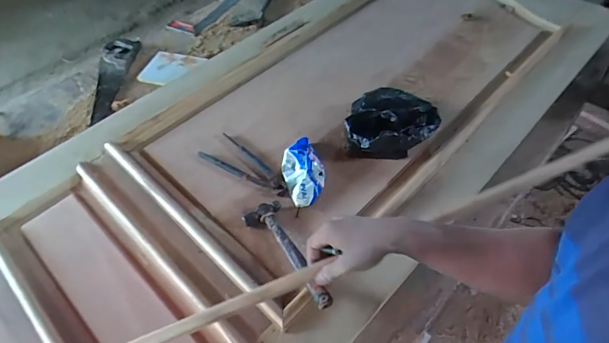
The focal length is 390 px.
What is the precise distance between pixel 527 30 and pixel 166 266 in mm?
1228

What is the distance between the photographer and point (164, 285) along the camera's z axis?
70.6cm

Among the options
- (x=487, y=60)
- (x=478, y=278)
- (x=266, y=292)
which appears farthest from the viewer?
(x=487, y=60)

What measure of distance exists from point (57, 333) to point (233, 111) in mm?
557

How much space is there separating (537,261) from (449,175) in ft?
1.300

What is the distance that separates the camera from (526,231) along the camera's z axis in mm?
509

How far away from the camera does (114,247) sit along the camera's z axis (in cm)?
75.0

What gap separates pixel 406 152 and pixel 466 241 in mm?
370

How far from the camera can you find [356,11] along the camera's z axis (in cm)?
126.9

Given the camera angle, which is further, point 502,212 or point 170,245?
point 502,212

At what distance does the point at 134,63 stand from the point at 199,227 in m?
0.784

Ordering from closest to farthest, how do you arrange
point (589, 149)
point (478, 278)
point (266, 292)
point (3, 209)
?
point (478, 278)
point (266, 292)
point (589, 149)
point (3, 209)

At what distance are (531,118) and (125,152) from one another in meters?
1.006

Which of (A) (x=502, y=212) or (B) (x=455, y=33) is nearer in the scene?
(A) (x=502, y=212)

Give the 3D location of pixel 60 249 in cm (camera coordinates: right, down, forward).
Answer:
(-47.3, 15.1, 76.0)

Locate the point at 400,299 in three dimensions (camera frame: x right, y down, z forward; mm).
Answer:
(183, 243, 743)

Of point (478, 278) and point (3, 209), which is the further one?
point (3, 209)

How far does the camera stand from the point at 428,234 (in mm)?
532

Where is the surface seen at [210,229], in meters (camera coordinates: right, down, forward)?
(-0.189, 0.117, 0.782)

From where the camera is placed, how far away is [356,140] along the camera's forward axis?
0.844 meters

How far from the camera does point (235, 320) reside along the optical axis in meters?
0.634

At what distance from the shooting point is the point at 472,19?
1236 mm

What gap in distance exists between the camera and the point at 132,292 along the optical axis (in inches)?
27.27
